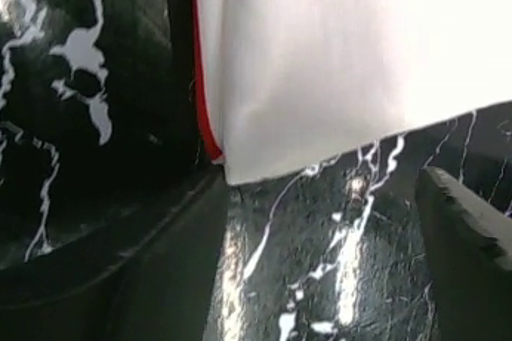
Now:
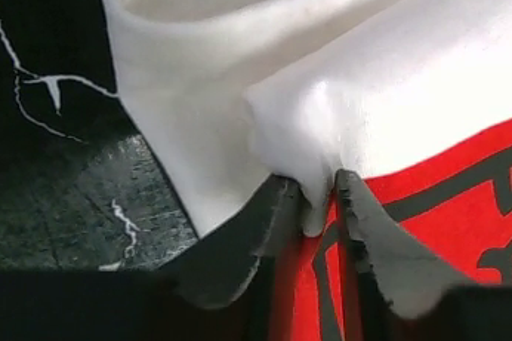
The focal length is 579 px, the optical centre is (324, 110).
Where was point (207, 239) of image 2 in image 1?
on the gripper
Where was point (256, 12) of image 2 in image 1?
out of view
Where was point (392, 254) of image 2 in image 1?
on the gripper
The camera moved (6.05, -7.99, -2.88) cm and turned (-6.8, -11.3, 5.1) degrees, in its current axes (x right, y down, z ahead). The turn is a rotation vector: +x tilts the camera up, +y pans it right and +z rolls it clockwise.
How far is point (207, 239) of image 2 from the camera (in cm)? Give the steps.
Same point in image 1: it moves with the camera, so can't triangulate
Depth ≈ 9.6 cm
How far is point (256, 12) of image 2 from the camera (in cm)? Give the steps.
Same point in image 1: out of view, so can't triangulate
Depth ≈ 13.7 cm
